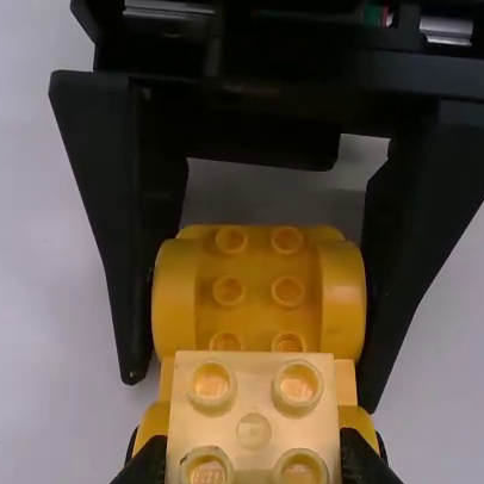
Tell me the horizontal and vertical moves to align the end effector with the yellow car at [258, 287]. Use a full sentence.
Along its own axes, the gripper should go toward the yellow car at [258, 287] by 0.1 in right and 0.6 in up.

How far is it, along the gripper's heading, from the fingertips to the yellow car at [258, 287]? Use a full sentence.
In the pointing direction, the distance still to close between the jaws and the yellow car at [258, 287] is 1.8 in.

